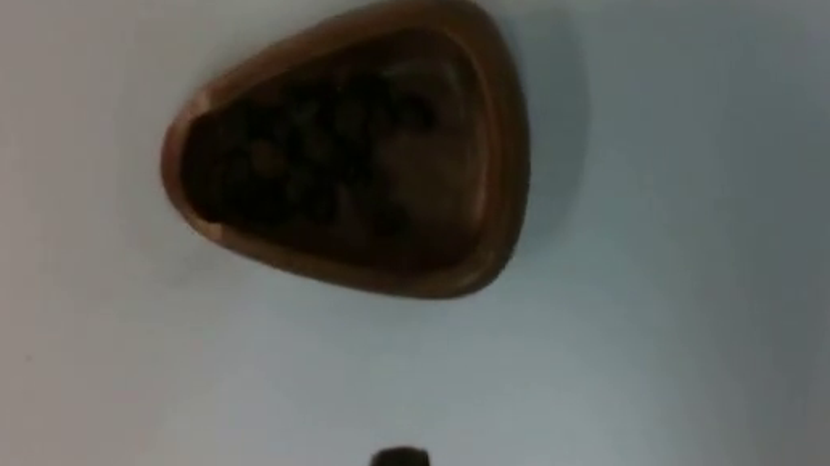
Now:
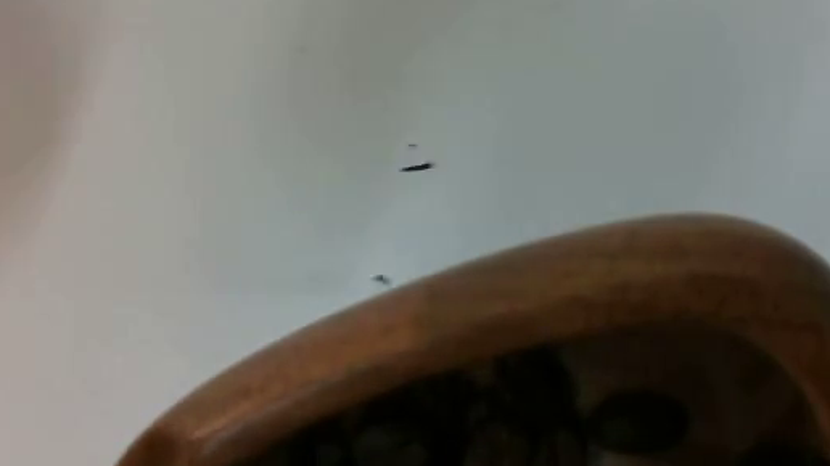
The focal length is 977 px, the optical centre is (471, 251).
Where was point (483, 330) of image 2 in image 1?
moved
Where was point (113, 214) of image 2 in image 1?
out of view
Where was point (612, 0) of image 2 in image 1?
out of view
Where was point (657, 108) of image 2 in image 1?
out of view
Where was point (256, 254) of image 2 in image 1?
[96, 260]
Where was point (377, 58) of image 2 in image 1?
out of view
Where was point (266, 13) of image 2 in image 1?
out of view
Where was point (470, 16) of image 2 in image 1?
out of view
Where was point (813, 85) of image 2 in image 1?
out of view
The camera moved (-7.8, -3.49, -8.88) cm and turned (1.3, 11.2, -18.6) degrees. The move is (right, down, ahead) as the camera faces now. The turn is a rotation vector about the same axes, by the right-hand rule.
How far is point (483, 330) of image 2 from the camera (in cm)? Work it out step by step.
Same point in image 1: it moved, so can't triangulate
Estimated depth ~ 11.0 cm
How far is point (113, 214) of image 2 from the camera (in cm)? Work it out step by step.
Same point in image 1: out of view, so can't triangulate
Estimated depth ~ 33.6 cm
